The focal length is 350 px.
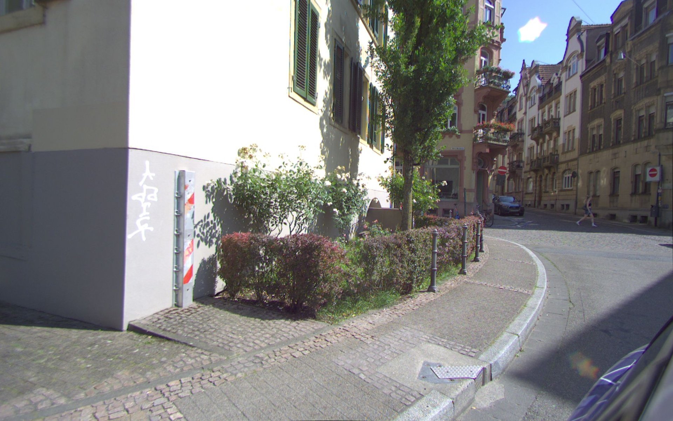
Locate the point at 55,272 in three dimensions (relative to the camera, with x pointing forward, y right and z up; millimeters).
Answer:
(3735, -2968, -675)

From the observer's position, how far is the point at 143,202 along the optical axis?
350 cm

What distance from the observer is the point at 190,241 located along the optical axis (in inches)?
163

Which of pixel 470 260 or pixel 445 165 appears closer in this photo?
pixel 470 260

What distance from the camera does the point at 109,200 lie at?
3.46m

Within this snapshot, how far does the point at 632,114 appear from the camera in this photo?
23.5 metres

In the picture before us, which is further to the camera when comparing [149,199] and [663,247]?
[663,247]

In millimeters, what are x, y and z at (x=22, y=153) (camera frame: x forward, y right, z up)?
(3912, -3474, 571)

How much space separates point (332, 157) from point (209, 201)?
4.25 meters

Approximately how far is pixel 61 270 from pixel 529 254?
9.64m

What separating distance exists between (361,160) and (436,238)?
5.31 m

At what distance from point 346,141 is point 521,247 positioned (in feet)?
19.6

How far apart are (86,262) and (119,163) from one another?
1041 mm

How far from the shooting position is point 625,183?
949 inches

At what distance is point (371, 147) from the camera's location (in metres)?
11.6

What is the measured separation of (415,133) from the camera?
9624 millimetres

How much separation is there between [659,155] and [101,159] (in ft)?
92.5

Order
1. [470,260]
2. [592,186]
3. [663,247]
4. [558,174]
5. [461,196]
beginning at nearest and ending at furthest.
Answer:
[470,260] < [663,247] < [461,196] < [592,186] < [558,174]

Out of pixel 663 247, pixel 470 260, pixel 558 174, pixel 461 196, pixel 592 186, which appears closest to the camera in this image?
pixel 470 260

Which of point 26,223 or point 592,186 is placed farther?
point 592,186

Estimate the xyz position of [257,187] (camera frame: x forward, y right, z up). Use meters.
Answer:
(4.66, -0.99, 0.25)

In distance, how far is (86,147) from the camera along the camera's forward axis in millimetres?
3589

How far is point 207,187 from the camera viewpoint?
14.4 feet
